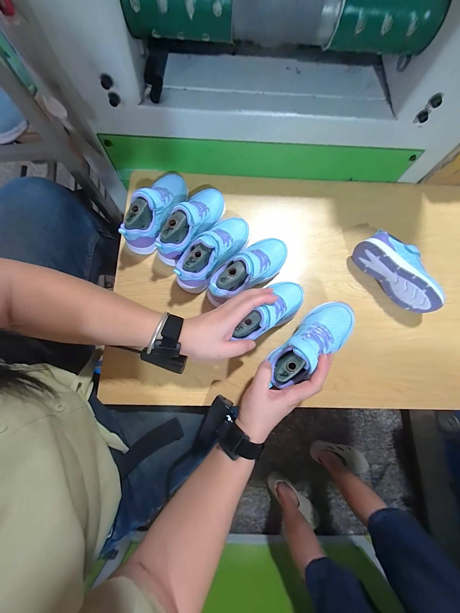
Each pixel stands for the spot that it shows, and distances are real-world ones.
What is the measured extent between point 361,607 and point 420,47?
1.055 m

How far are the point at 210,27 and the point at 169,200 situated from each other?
23.1cm

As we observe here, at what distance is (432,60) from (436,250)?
31.1 cm

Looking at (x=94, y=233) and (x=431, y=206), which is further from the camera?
(x=431, y=206)

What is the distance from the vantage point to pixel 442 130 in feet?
1.304

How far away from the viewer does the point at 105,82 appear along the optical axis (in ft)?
1.080

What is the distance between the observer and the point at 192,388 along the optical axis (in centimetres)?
39.0

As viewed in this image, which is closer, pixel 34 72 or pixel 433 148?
pixel 34 72

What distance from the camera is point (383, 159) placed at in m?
0.456

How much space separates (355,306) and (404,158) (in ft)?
1.023

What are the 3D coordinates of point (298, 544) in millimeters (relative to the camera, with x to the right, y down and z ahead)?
(207, 721, 691)

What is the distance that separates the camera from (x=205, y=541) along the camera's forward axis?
0.261 m

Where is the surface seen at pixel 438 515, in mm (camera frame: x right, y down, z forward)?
(744, 748, 816)

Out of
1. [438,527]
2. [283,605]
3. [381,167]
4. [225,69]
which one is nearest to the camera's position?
[225,69]

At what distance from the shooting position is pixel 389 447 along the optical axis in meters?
1.078

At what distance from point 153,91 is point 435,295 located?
1.908ft

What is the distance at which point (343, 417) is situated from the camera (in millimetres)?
1110

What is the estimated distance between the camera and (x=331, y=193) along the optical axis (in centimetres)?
49.9

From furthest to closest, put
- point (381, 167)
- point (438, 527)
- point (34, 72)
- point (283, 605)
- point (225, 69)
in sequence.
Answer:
1. point (438, 527)
2. point (283, 605)
3. point (381, 167)
4. point (225, 69)
5. point (34, 72)

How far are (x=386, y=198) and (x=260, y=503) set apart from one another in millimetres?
1209

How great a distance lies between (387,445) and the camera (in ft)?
3.543

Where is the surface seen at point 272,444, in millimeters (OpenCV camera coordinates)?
(203, 653, 1081)

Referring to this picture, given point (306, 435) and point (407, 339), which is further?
point (306, 435)
